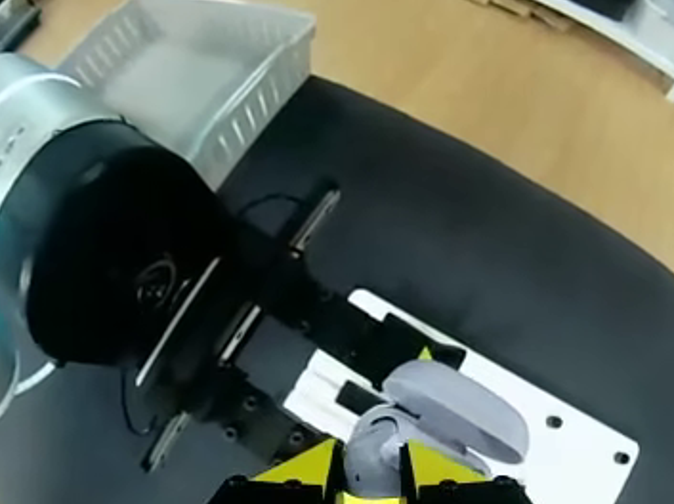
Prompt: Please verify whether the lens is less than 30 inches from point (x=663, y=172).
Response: No

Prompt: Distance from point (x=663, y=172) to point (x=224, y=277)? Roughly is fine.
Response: Around 65 inches

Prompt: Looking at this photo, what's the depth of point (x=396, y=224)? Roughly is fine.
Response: Around 14 inches

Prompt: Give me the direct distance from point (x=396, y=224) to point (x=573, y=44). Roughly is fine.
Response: Around 67 inches

